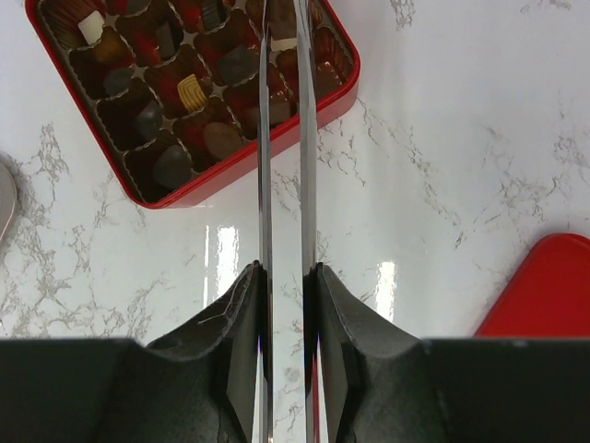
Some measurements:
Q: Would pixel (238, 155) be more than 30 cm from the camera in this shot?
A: no
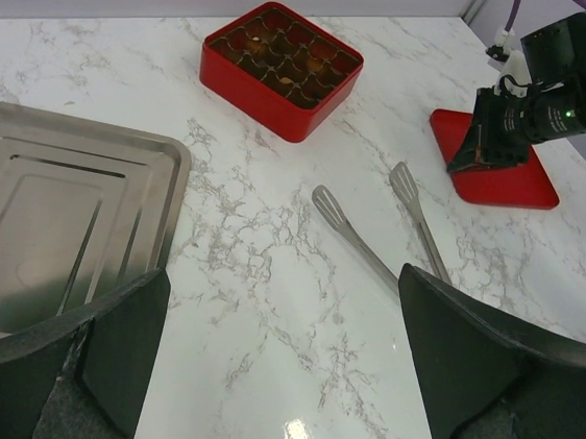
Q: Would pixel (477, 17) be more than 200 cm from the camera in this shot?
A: no
